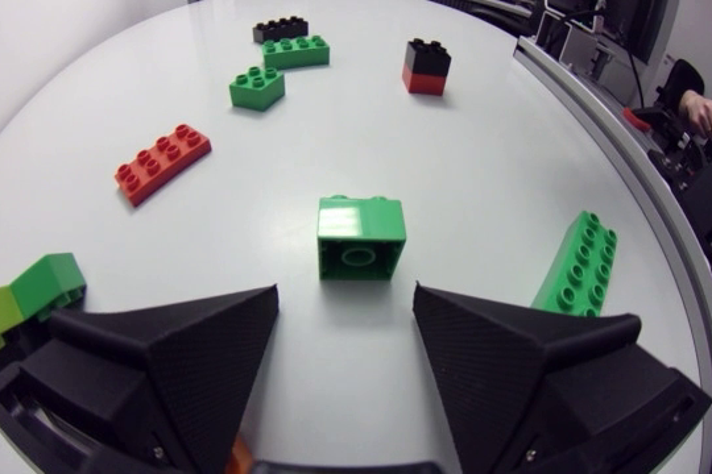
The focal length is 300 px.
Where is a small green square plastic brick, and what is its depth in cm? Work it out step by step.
Position in the image: (361, 236)
Edge pixels: (318, 238), (405, 238)
Size in the image = 405 - 318 = 87 px
Real size ≈ 3.0 cm
Distance from the camera = focal length * real size / size in the image = 300 * 3.0 / 87 = 10.3 cm
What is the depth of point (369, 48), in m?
0.305
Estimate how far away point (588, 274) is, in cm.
10.8
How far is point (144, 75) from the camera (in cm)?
26.7
